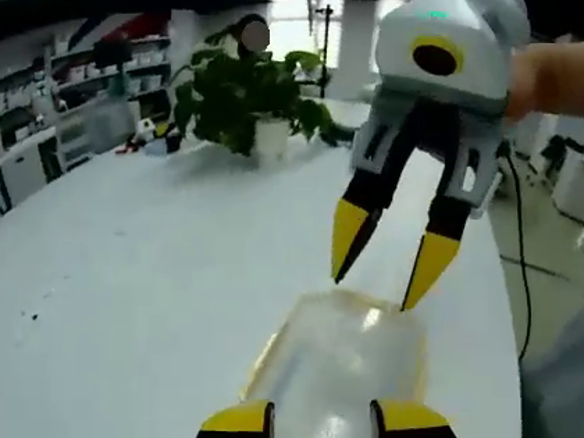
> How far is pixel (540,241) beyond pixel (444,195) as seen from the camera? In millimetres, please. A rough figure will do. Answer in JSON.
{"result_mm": 1751}
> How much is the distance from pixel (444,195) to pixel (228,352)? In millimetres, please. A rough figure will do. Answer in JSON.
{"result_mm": 237}
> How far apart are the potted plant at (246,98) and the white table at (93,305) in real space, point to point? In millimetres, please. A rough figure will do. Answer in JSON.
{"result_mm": 468}
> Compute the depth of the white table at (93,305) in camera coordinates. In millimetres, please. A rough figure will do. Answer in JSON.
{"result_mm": 310}
